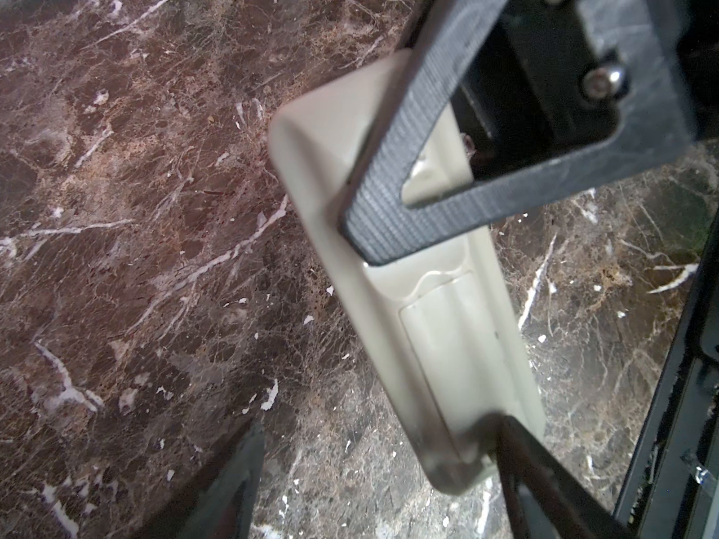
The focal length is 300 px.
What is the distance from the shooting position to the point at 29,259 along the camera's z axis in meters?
0.259

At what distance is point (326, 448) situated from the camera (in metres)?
0.224

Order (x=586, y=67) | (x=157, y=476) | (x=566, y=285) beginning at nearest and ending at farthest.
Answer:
1. (x=586, y=67)
2. (x=157, y=476)
3. (x=566, y=285)

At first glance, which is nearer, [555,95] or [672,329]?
[555,95]

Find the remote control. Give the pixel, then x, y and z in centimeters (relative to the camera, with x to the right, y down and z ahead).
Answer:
[426,299], at (1.8, 0.8, 8.3)

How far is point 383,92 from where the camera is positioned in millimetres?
71

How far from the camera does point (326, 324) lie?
0.801ft

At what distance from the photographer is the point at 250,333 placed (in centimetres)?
24.3

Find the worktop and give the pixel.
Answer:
[141,232]

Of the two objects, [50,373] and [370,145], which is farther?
[50,373]

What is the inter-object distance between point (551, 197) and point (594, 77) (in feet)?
0.078

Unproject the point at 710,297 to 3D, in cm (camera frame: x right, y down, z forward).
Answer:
(29.4, 2.2, 23.6)

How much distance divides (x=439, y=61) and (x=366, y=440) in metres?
0.227

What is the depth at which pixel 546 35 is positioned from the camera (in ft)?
0.203

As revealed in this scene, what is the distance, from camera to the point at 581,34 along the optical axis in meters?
0.057

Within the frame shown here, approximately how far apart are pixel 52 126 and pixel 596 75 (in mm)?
409

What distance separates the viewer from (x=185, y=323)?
246mm

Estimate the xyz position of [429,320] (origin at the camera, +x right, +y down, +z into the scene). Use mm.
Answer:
(20, 13, 84)

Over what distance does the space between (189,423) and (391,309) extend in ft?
0.714
